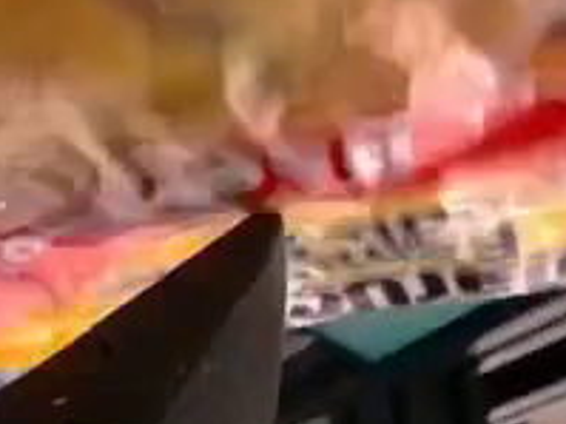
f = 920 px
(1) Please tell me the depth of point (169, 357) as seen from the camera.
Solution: 7.3 cm
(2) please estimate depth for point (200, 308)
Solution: 8.1 cm
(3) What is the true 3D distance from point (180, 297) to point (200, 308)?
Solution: 0.3 cm
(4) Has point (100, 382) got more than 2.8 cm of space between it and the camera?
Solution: yep
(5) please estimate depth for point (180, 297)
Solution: 8.3 cm
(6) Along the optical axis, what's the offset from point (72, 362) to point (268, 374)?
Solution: 2.3 cm
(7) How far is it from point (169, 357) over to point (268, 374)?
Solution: 2.5 cm
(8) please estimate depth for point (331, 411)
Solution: 21.8 cm
